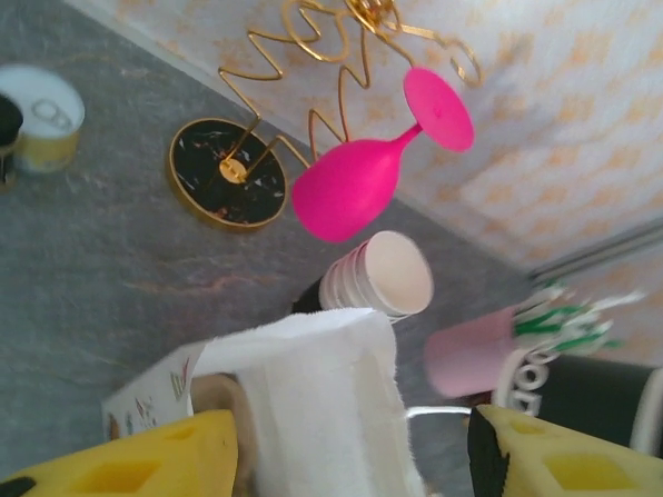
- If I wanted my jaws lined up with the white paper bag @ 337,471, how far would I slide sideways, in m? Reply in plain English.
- To line the gripper up with the white paper bag @ 337,471, it needs to move 0.013 m left.
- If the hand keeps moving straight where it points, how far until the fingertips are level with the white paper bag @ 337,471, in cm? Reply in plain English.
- The approach-axis offset between the TCP and the white paper bag @ 337,471 is 14.6 cm.
